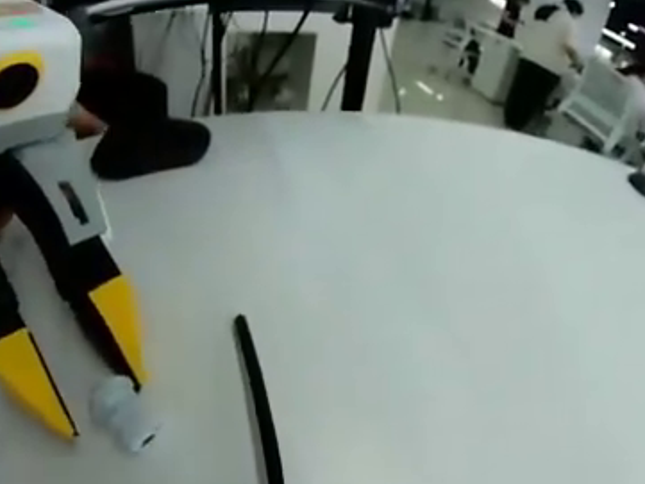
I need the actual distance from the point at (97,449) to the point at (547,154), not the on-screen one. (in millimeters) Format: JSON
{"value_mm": 609}
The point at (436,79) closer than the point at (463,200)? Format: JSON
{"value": false}
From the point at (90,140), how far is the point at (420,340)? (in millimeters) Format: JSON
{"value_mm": 351}
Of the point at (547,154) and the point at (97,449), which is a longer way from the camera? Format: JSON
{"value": "point at (547,154)"}
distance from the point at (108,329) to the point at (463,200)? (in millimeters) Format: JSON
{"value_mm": 285}
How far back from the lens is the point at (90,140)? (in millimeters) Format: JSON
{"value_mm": 323}
